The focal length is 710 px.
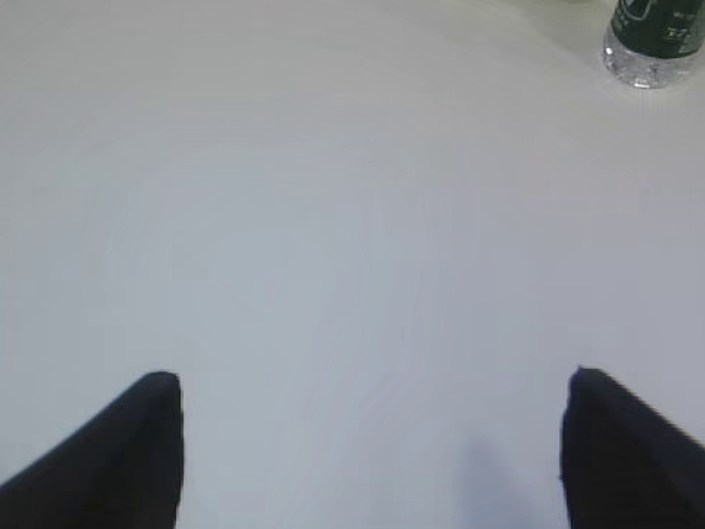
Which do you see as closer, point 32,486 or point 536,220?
point 32,486

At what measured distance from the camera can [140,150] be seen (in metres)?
0.448

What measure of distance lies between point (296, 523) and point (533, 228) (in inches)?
8.16

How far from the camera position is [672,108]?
464 millimetres

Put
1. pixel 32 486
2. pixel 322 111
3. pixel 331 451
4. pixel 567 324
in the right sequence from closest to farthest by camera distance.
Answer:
pixel 32 486 < pixel 331 451 < pixel 567 324 < pixel 322 111

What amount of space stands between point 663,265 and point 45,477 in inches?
14.78

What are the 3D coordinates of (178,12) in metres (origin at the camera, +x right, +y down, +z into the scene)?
(-0.128, -0.185, 0.521)

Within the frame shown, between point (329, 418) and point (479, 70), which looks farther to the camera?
point (479, 70)

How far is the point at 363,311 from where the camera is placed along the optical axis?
38.5 cm

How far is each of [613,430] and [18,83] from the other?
1.589 ft

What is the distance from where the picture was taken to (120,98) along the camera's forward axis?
0.473 meters

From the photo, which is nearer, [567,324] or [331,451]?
[331,451]

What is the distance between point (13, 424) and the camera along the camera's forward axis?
35.2cm

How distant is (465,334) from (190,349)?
143 millimetres

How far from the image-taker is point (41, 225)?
0.417 metres

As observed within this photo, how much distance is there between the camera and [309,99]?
47.1 centimetres

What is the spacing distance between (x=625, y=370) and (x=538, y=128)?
168 mm

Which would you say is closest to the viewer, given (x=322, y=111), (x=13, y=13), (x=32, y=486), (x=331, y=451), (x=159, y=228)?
(x=32, y=486)

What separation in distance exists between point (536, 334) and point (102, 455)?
31.2 centimetres

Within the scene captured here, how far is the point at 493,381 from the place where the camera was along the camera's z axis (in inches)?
14.26

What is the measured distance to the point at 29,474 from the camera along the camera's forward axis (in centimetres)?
8.8

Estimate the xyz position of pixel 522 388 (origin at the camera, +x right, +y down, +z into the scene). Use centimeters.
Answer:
(8.4, 6.1, 36.0)

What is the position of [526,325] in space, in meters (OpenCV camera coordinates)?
(0.092, 0.032, 0.379)
